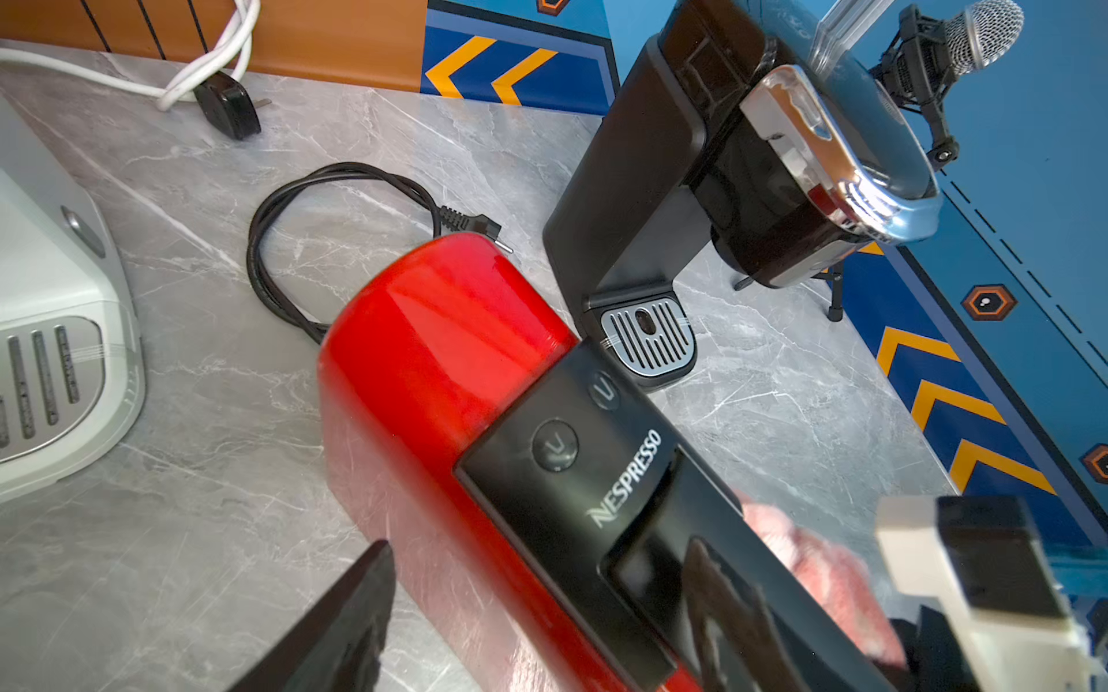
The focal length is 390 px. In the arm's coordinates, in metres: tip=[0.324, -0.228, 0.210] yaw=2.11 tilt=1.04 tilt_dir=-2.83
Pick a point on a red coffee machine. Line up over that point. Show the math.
Red coffee machine: pixel (586, 570)
Going straight down, the gripper lands at: (540, 559)
Offset right in the picture ≈ 0.011 m
Offset up in the picture ≈ -0.002 m
Picture right, in the arm's axes = (cos(yaw), sin(yaw)) = (cos(2.11), sin(2.11)) = (-0.513, 0.858)
Picture up, in the arm's axes = (-sin(yaw), cos(yaw)) = (-0.858, -0.513)
Move = offset right × picture right + offset up × picture up = 0.011 × (-0.513, 0.858) + (-0.002) × (-0.858, -0.513) = (-0.004, 0.010) m
New position = tip + move = (0.324, -0.228) + (-0.004, 0.010) = (0.320, -0.218) m
Distance to move = √((-0.004)² + 0.010²) = 0.011 m
Lined up to begin with (within 0.02 m)? 0.011 < 0.02, so yes
